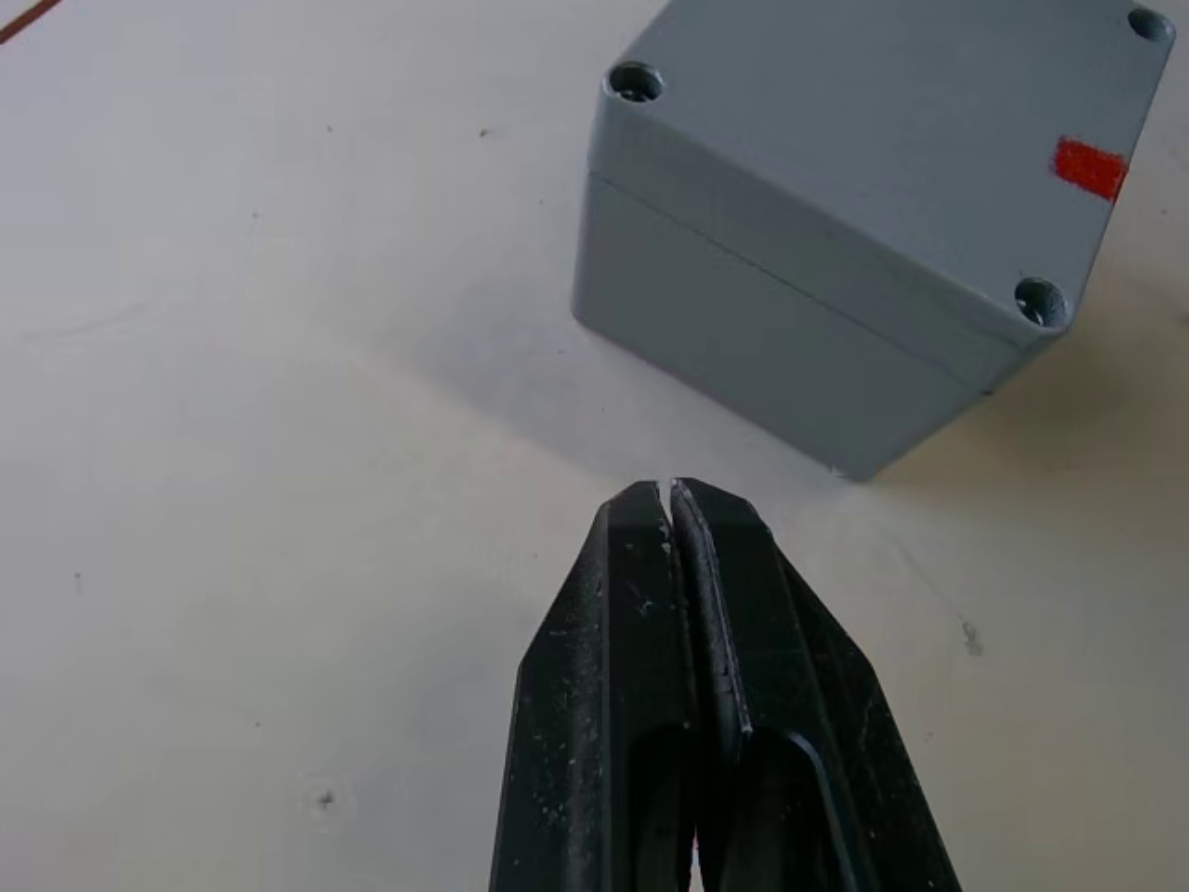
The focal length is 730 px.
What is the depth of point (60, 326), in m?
0.135
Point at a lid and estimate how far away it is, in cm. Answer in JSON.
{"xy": [892, 149], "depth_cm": 10.4}
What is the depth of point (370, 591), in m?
0.124
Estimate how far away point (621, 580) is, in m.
0.071
